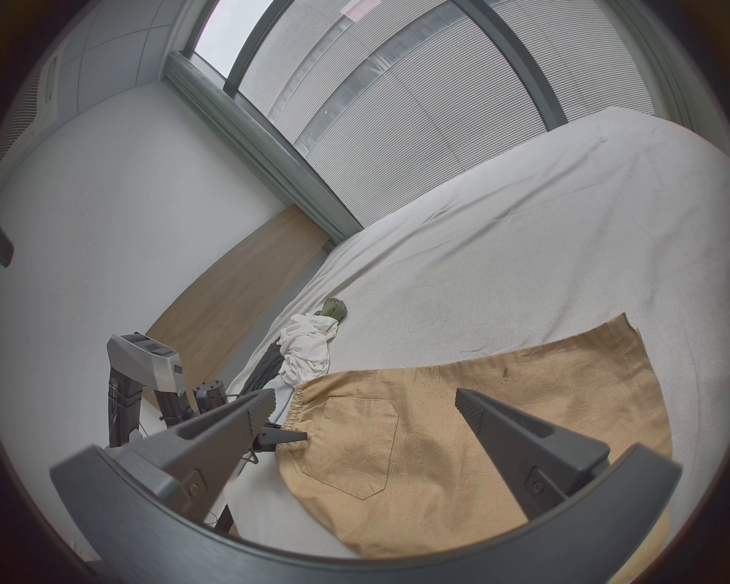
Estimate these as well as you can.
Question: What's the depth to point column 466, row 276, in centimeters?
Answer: About 32.6 cm.

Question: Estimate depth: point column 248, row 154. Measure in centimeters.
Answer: Depth: 110.3 cm.

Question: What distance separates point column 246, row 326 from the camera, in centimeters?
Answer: Somewhere near 92.8 cm.

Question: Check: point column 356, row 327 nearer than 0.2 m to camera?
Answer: no

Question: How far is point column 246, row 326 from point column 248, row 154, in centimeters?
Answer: About 120.2 cm apart.

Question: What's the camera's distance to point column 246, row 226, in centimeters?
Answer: I'd say 114.5 cm.

